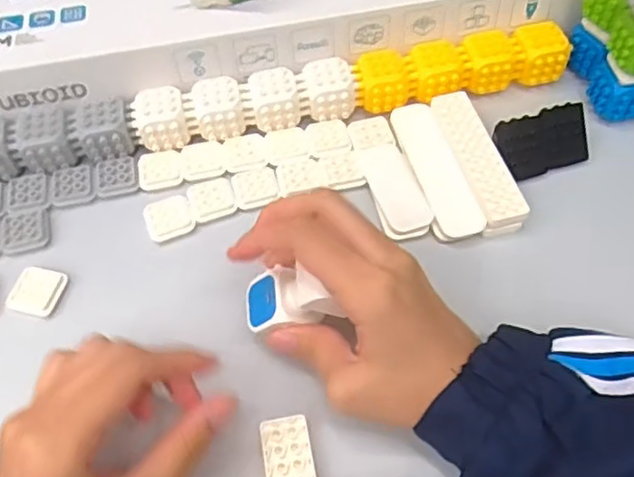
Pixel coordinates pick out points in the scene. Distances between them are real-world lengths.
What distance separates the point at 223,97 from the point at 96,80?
0.083 meters

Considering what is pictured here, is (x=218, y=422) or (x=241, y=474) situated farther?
(x=241, y=474)

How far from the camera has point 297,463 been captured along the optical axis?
1.010ft

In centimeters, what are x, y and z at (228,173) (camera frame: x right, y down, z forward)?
(-5.7, -4.2, 40.7)

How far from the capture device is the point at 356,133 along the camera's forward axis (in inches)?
16.51

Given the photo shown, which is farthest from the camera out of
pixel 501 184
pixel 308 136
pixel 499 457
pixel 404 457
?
pixel 308 136

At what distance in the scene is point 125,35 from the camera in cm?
39.9

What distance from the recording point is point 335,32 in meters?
0.414

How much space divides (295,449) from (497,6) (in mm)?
311

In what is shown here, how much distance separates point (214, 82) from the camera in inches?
16.15

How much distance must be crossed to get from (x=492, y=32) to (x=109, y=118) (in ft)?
0.849

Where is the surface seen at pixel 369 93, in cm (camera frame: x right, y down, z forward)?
(3.4, -9.5, 41.6)

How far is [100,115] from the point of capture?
0.400 m

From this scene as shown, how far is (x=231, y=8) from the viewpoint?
415mm

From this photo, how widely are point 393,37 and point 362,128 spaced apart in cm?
6.5

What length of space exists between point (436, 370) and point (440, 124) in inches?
7.37

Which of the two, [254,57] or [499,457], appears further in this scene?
[254,57]

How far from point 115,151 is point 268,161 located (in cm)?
9.9

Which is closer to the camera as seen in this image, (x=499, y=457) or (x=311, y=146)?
(x=499, y=457)

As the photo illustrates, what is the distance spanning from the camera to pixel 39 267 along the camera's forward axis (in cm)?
37.8

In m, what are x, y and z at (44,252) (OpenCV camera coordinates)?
(-0.165, 0.009, 0.386)

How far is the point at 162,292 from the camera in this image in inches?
14.56

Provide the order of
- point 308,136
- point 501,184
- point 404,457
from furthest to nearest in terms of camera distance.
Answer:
point 308,136
point 501,184
point 404,457
